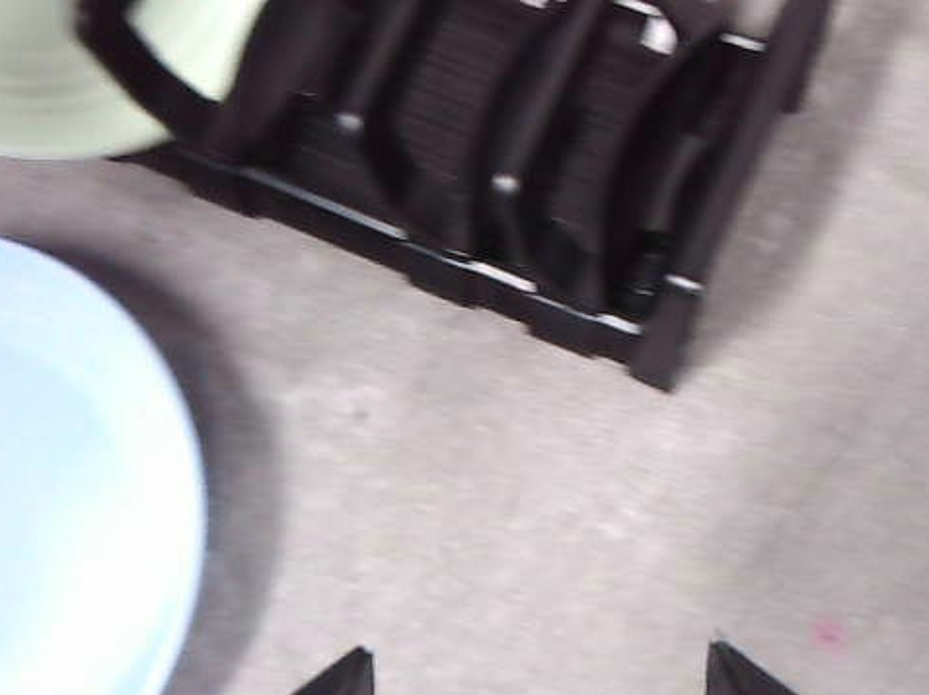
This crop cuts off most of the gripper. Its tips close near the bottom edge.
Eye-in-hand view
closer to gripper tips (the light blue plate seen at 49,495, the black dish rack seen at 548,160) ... The black dish rack
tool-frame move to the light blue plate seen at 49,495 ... Left: 0.155 m / down: 0.039 m / forward: 0.155 m
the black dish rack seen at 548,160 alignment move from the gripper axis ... Right: 0.003 m / up: 0.063 m
